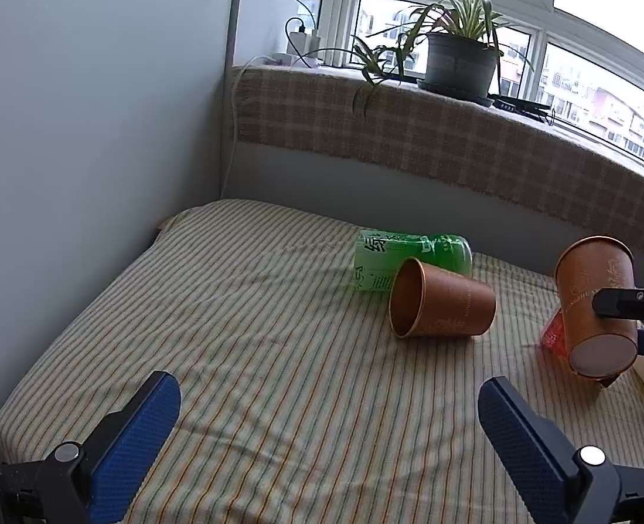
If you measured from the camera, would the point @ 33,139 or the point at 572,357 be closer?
the point at 572,357

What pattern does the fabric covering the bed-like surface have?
Thin coloured stripes

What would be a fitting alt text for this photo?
A green can and brown paper cups on a soft covered surface beneath a window, with gripper jaws in the foreground.

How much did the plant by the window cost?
The photo can't tell us what the plant cost.

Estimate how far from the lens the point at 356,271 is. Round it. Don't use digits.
fourteen inches

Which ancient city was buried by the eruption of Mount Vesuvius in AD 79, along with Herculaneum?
Pompeii

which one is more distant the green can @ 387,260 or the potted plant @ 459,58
the potted plant

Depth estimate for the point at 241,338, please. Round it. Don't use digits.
eleven inches

